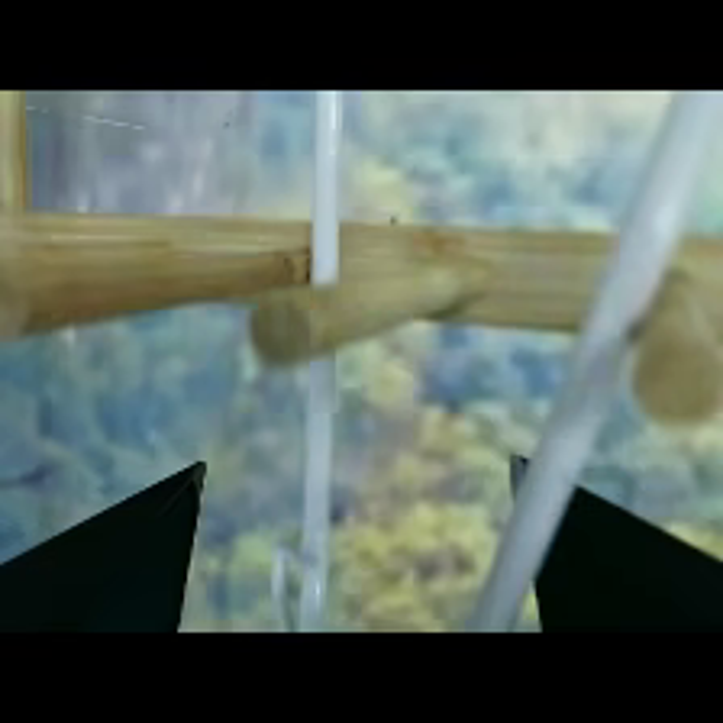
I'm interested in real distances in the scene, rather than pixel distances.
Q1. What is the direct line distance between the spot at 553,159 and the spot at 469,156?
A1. I'd say 22 millimeters.

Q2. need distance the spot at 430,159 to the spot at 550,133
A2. Close to 32 millimeters.

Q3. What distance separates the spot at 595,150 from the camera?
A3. Roughly 197 millimeters from the viewpoint.

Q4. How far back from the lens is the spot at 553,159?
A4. It's 202 millimeters away.

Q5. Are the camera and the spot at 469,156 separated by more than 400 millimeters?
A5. nope

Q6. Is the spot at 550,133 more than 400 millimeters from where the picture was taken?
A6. nope

